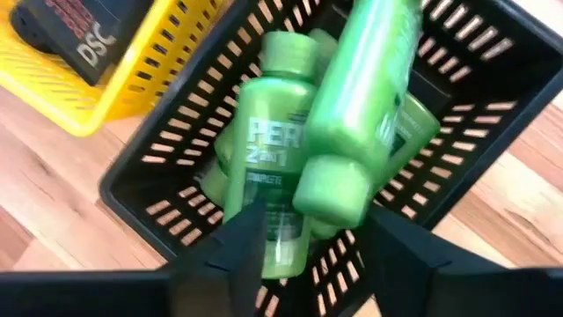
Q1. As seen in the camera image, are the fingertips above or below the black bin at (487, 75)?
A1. below

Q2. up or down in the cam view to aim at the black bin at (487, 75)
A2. up

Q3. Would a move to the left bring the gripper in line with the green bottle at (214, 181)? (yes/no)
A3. yes

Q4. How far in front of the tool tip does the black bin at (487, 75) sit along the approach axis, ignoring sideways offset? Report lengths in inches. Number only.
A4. 1.1

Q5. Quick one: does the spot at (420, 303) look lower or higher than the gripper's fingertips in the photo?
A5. lower

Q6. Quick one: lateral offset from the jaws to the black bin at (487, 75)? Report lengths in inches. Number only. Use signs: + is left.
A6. -2.9

